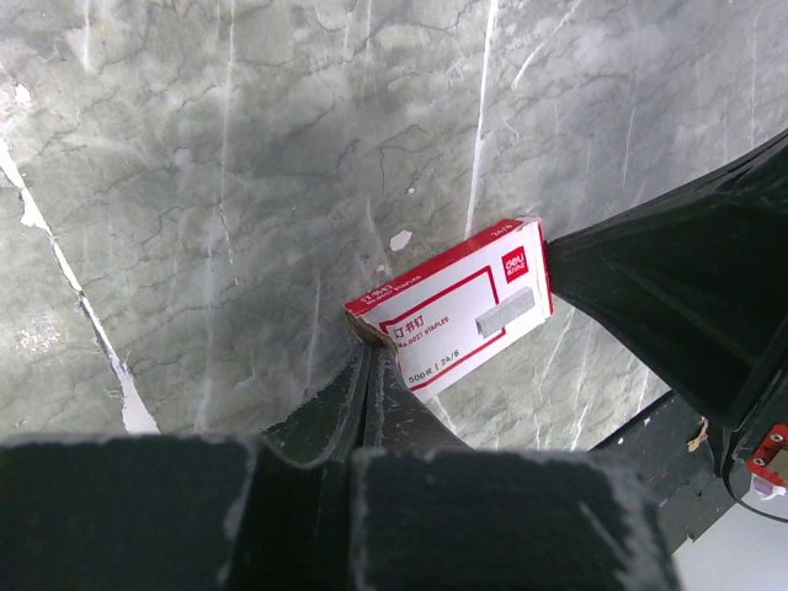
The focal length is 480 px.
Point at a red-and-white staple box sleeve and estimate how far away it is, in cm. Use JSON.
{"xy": [456, 310], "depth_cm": 15.2}
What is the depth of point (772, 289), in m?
0.12
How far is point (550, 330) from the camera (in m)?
0.20
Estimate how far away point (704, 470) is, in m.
0.29
